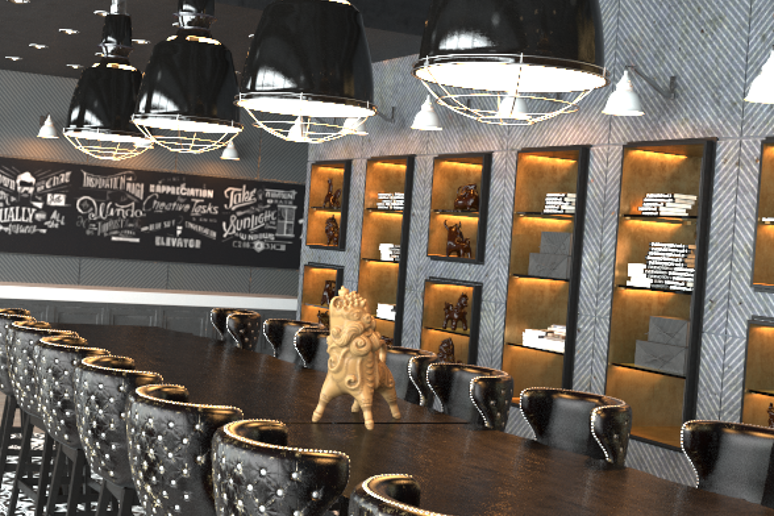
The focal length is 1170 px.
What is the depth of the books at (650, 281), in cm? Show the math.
Opposite edges: (626, 282), (669, 282)
True size ≈ 26.9 cm
Size in pixels = 669 − 626 = 43 px
Distance = focal length × true size / size in pixels = 1170 × 26.9 / 43 = 731.9 cm
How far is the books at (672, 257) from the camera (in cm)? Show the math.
Opposite edges: (646, 258), (695, 257)
True size ≈ 30.2 cm
Size in pixels = √((695 − 646)² + (258 − 257)²) = 49 px
Distance = focal length × true size / size in pixels = 1170 × 30.2 / 49 = 721.1 cm
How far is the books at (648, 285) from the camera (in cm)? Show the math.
Opposite edges: (625, 284), (668, 286)
True size ≈ 26.5 cm
Size in pixels = √((668 − 625)² + (286 − 284)²) = 43 px
Distance = focal length × true size / size in pixels = 1170 × 26.5 / 43 = 721.0 cm
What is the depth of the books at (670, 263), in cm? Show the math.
Opposite edges: (647, 269), (694, 266)
True size ≈ 28.9 cm
Size in pixels = √((694 − 647)² + (269 − 266)²) = 47 px
Distance = focal length × true size / size in pixels = 1170 × 28.9 / 47 = 719.4 cm
